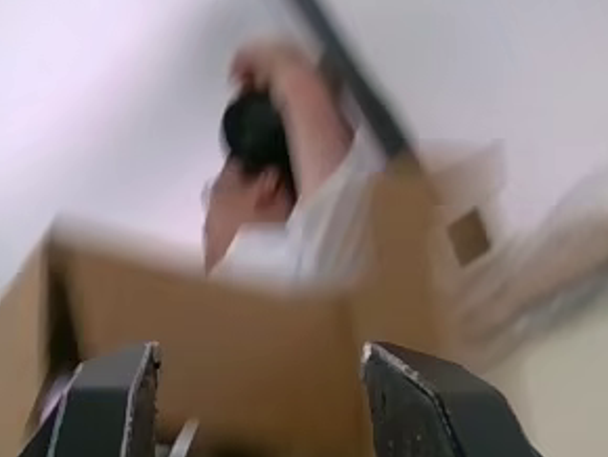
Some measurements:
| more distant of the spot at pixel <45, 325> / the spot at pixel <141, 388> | The spot at pixel <45, 325>. |
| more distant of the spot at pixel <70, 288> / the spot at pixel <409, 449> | The spot at pixel <70, 288>. |
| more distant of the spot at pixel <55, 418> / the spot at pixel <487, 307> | The spot at pixel <487, 307>. |
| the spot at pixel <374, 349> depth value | 9.7 cm. |
